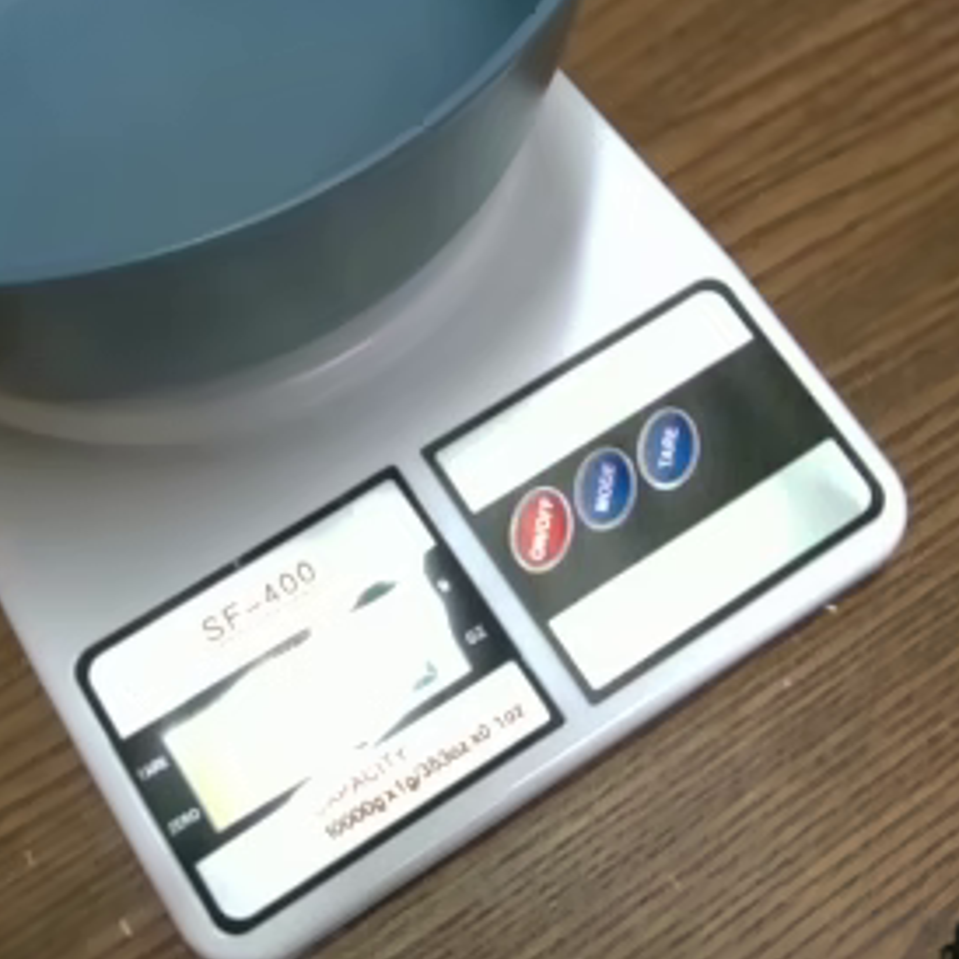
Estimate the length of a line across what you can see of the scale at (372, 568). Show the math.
Actual size ≈ 15.0 cm
Opposite edges: (42, 678), (748, 283)
Apparent size = √((748 - 42)² + (678 - 283)²) = 809 px
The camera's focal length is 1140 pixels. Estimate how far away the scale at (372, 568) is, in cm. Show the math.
Distance from the camera = focal length × actual size / apparent size = 1140 × 15.0 / 809 = 21.1 cm
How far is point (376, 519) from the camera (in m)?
0.207
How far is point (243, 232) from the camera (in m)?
0.135
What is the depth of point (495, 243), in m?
0.224
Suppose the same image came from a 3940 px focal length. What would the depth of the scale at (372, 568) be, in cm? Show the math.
Distance from the camera = focal length × actual size / apparent size = 3940 × 15.0 / 809 = 73.1 cm
